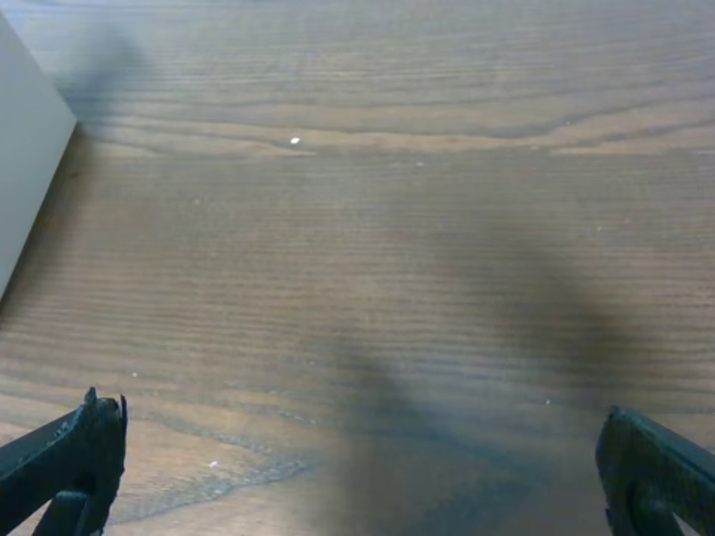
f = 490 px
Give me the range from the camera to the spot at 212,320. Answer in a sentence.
Looking through the camera, the spot at 212,320 is about 24.1 centimetres away.

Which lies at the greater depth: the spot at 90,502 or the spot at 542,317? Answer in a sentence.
Out of the spot at 90,502 and the spot at 542,317, the one further from the camera is the spot at 542,317.

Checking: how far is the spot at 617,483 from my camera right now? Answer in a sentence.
The camera's distance to the spot at 617,483 comes out to 8.9 centimetres.

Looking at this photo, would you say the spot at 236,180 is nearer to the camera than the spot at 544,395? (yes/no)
No

